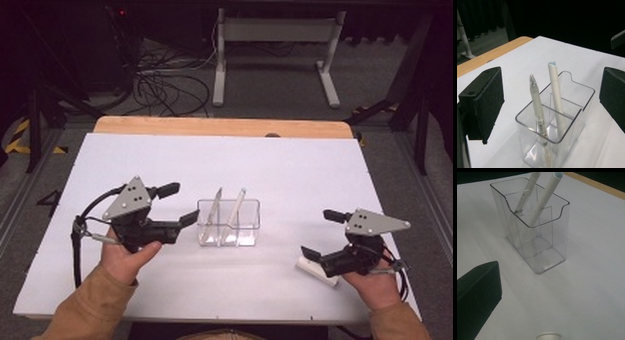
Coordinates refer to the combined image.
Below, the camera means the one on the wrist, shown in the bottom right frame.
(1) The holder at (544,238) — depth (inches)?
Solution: 7.9 inches
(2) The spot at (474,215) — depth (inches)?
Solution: 15.0 inches
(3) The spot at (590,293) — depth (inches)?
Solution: 8.2 inches
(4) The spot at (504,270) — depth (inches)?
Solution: 9.8 inches
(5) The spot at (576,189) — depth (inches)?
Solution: 19.2 inches
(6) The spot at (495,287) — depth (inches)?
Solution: 3.1 inches
